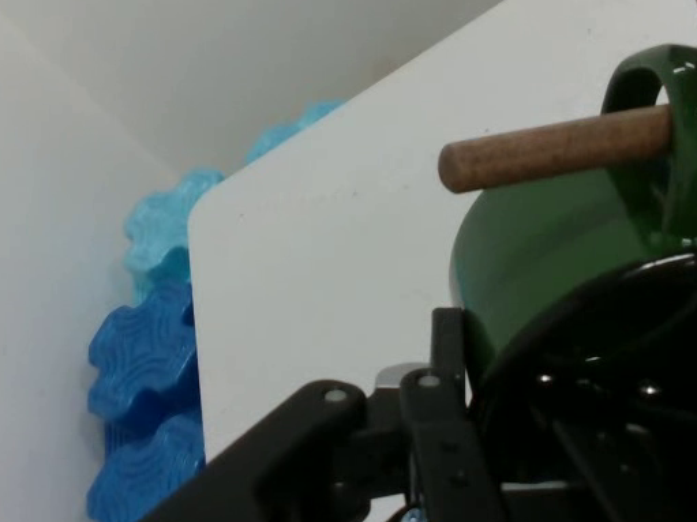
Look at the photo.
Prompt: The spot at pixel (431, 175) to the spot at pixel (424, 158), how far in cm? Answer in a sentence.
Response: The actual distance between the spot at pixel (431, 175) and the spot at pixel (424, 158) is close to 2.0 cm.

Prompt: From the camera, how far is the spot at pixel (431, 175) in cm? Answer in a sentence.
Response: The camera is separated from the spot at pixel (431, 175) by 60.3 cm.

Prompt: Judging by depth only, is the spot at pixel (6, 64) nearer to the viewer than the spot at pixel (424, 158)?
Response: No.

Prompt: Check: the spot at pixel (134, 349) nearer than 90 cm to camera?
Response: Yes.

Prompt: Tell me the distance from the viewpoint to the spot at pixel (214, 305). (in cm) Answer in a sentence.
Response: Measured from the camera, the spot at pixel (214, 305) is 65.1 cm away.

